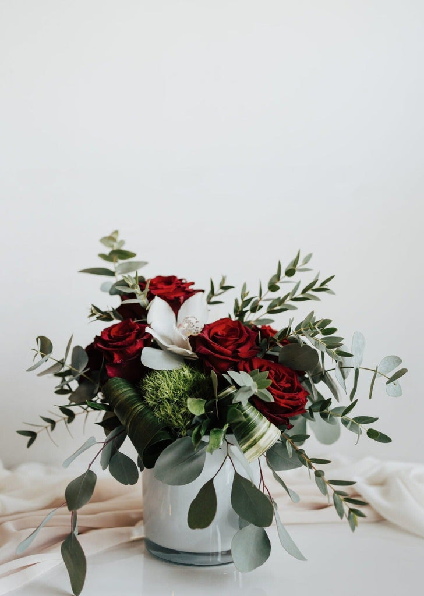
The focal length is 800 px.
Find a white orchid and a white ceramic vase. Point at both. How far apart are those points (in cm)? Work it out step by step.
White orchid: at (173, 331), depth ≈ 101.2 cm
White ceramic vase: at (176, 510), depth ≈ 97.8 cm
Offset across the image ≈ 21.6 cm
Depth offset = 101.2 - 97.8 = 3.4 cm
Distance = √(offset across the image² + depth offset²) = √(21.6² + 3.4²) = 21.9 cm
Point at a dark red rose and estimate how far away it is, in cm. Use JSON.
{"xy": [161, 290], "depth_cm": 104.0}
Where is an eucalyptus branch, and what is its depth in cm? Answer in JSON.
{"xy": [329, 484], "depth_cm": 90.4}
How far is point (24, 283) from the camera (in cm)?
139.6
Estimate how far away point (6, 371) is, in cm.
138.2
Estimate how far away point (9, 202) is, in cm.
139.1
